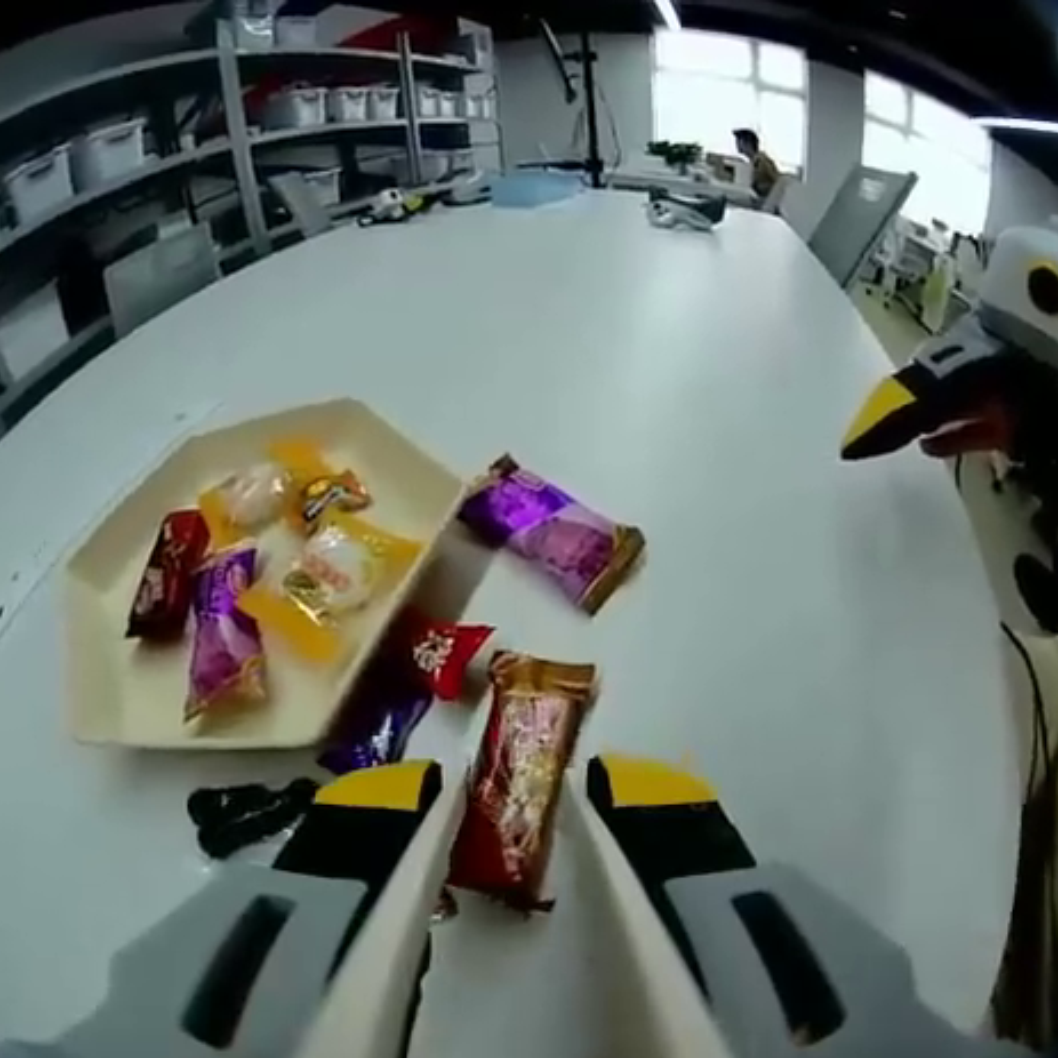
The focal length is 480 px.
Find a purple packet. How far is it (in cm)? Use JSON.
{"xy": [515, 508], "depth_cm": 20.5}
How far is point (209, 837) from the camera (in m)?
0.119
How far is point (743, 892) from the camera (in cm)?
5.0
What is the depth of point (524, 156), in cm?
352.9
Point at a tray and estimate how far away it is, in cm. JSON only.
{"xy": [124, 684], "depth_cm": 16.3}
